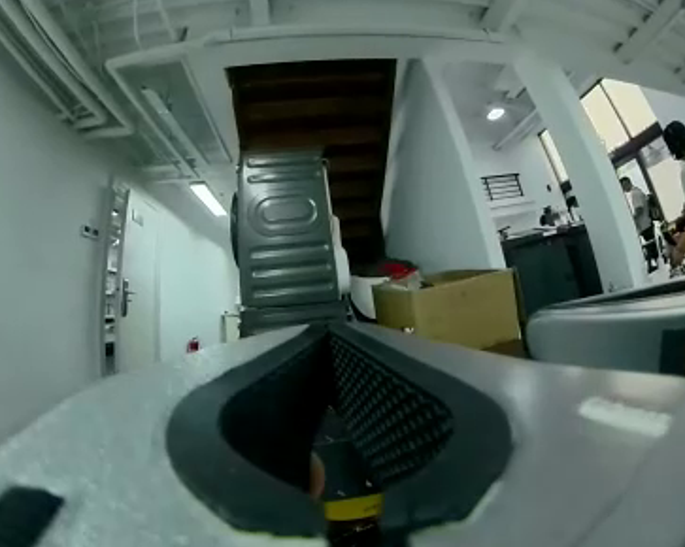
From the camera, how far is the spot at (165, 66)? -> 1.41 meters.
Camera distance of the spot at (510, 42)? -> 1.45 meters.
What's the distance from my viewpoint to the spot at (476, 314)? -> 1.20 meters.
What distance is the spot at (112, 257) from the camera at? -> 2.08 meters.
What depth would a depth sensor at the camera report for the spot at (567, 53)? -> 1.53 meters.
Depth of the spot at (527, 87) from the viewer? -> 1.64 meters.
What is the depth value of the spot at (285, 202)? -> 1.39 meters.
